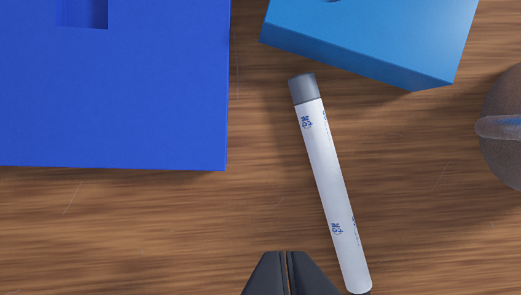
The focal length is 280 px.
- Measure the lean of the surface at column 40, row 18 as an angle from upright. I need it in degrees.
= 90
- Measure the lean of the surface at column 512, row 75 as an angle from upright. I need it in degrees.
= 0
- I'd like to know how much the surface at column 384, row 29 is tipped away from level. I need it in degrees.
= 0
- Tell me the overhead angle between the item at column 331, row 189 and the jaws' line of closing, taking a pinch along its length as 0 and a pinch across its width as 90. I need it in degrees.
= 74
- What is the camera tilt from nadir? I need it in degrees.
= 7
